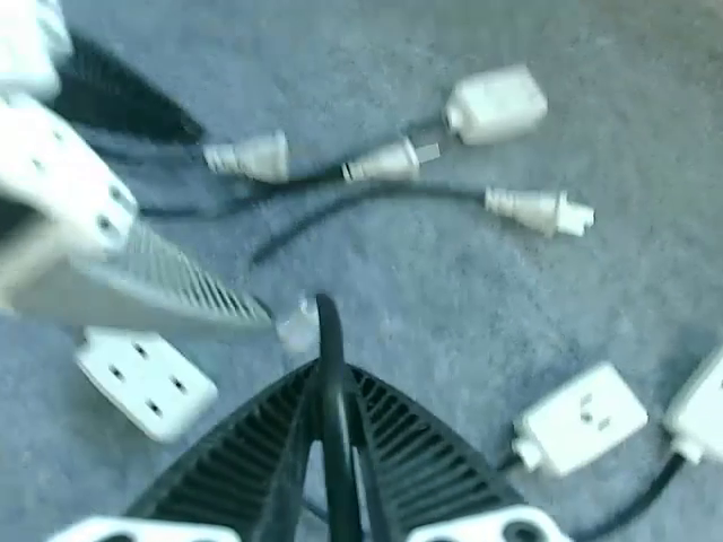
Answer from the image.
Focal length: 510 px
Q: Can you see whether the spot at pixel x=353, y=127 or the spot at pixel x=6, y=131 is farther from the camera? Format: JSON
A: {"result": "spot at pixel x=353, y=127"}
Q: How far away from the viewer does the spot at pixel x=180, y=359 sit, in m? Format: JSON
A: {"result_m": 0.218}
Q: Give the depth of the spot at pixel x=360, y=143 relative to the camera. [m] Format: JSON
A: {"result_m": 0.293}
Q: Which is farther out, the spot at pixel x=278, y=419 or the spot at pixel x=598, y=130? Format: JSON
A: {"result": "spot at pixel x=598, y=130"}
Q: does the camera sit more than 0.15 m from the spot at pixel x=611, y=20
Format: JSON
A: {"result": true}
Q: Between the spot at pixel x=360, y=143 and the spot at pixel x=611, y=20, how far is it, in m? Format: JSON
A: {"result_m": 0.211}
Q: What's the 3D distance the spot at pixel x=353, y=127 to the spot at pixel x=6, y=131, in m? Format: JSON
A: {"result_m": 0.220}
